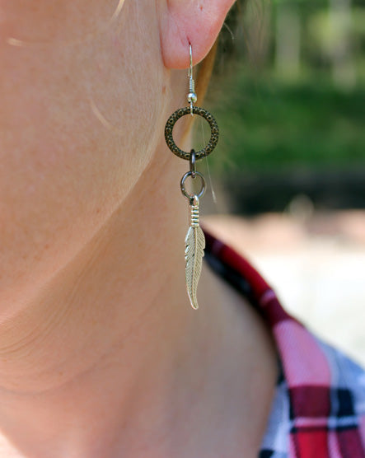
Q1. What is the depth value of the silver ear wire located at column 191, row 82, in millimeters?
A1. 245mm from the camera.

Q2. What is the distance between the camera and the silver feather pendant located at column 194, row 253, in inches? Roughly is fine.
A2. Roughly 10in from the viewpoint.

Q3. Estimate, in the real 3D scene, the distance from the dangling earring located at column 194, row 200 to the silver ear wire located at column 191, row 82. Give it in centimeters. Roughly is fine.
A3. 3cm or so.

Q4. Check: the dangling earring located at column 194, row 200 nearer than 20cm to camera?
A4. no

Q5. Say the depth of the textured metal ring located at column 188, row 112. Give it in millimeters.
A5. 246mm from the camera.

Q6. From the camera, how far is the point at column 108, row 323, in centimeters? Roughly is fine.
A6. 27cm, roughly.

